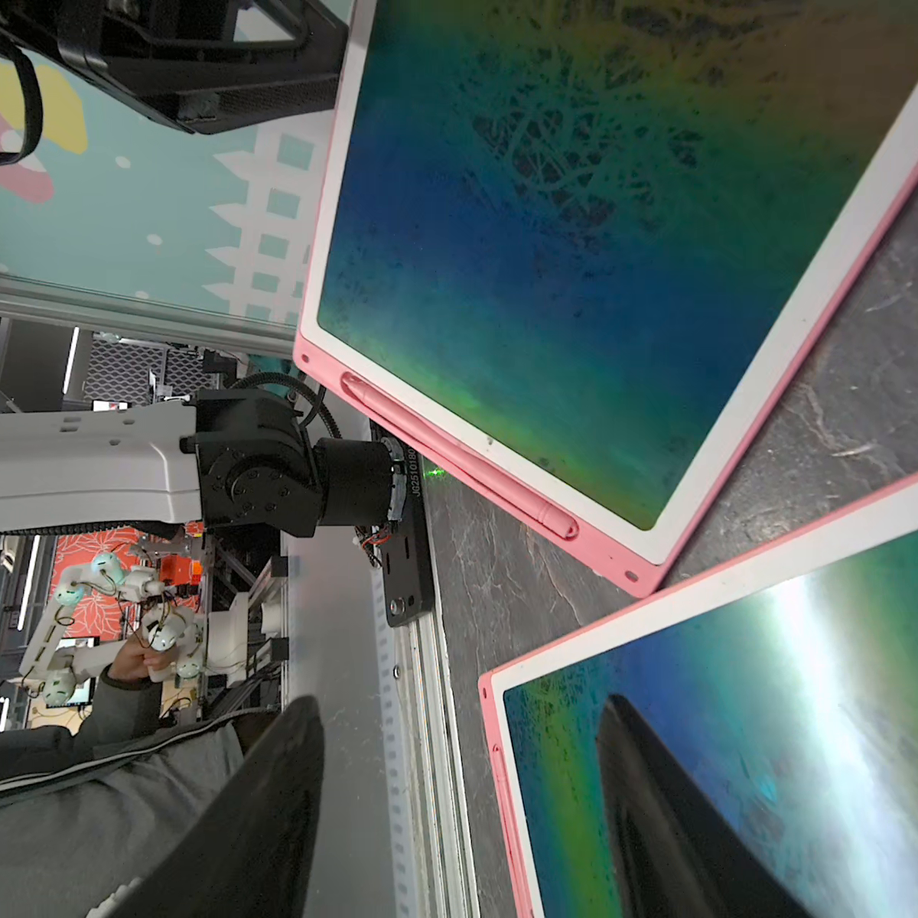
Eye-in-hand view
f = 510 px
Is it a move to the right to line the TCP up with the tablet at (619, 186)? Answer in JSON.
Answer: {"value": true}
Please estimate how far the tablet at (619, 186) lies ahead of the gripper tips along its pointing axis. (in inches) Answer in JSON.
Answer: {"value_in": 4.6}
